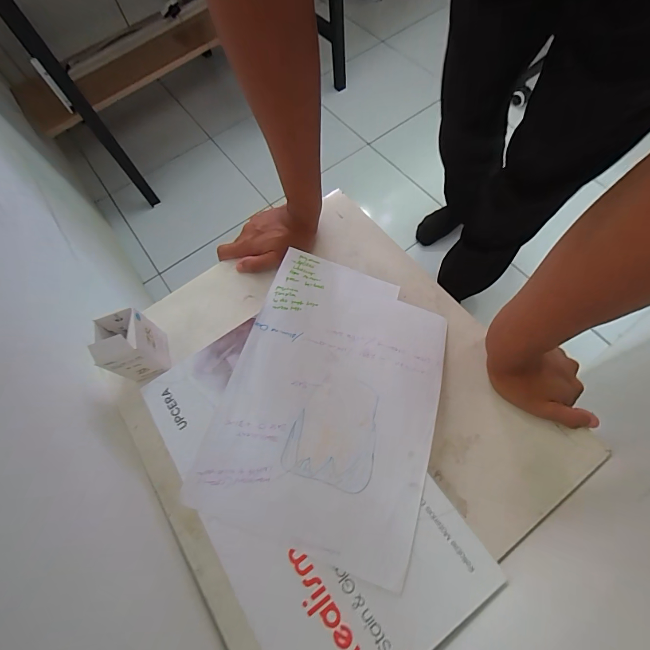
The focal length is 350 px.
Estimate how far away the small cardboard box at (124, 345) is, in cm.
39.4
